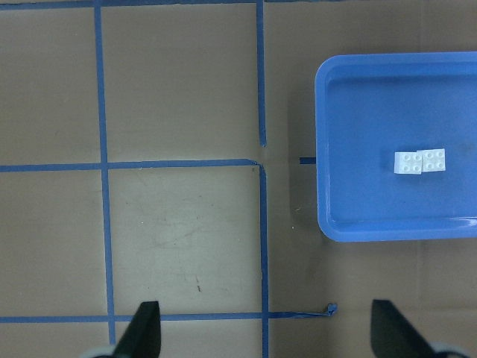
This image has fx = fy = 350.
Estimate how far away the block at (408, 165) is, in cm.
50.0
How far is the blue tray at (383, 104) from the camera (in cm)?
49.6
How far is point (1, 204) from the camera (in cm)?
53.0
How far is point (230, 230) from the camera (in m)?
0.532
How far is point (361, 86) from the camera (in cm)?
51.7
